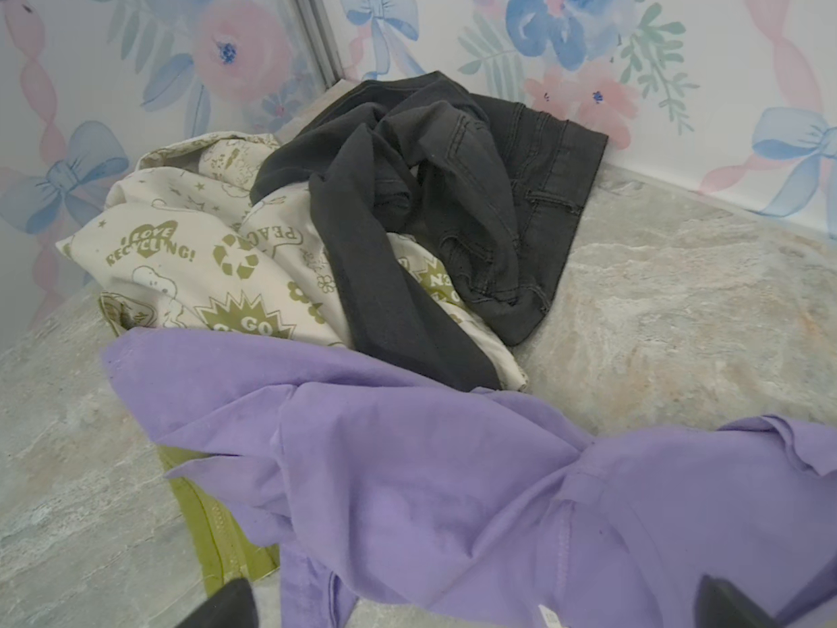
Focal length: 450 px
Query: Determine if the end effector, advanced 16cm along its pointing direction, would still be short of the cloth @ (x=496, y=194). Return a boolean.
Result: True
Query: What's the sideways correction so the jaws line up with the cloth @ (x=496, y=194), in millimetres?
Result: 21mm right
